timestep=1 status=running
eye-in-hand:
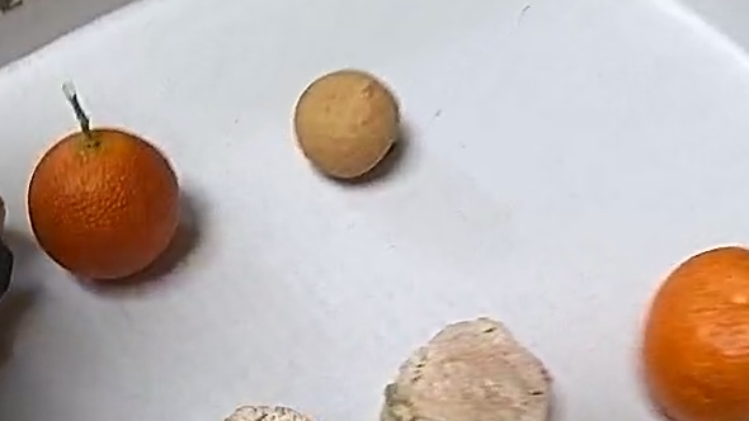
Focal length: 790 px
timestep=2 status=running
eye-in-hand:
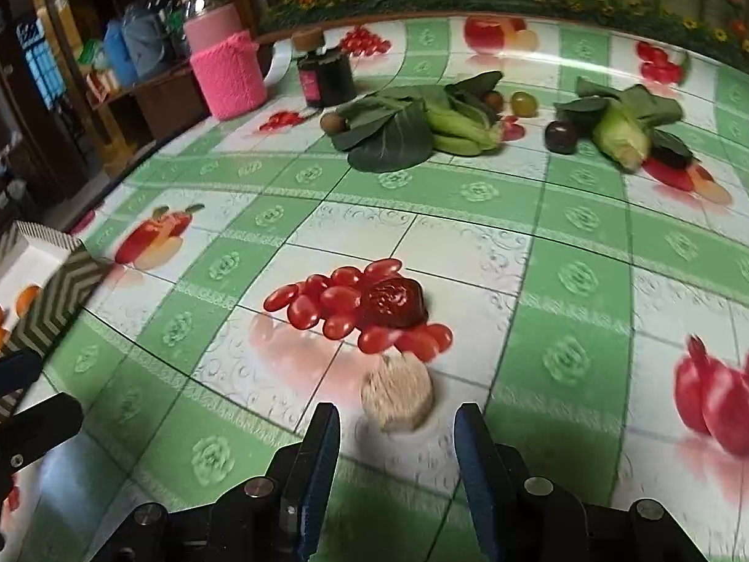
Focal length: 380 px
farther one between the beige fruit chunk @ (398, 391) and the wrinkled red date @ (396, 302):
the wrinkled red date
